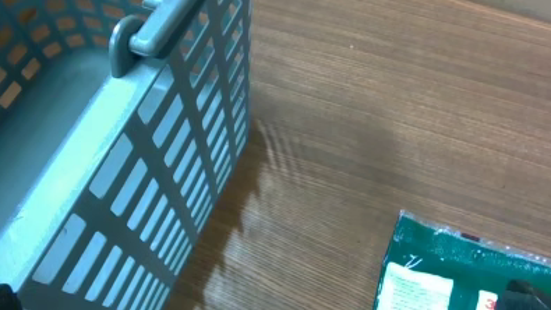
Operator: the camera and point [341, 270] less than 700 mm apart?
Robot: Yep.
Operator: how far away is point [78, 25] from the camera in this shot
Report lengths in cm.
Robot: Looks like 44.1 cm.
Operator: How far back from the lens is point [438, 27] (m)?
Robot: 0.494 m.
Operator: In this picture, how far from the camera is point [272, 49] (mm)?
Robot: 494 mm.
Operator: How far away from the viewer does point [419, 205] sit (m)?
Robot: Maybe 0.405 m.
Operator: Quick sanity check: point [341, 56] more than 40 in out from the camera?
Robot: Nope.
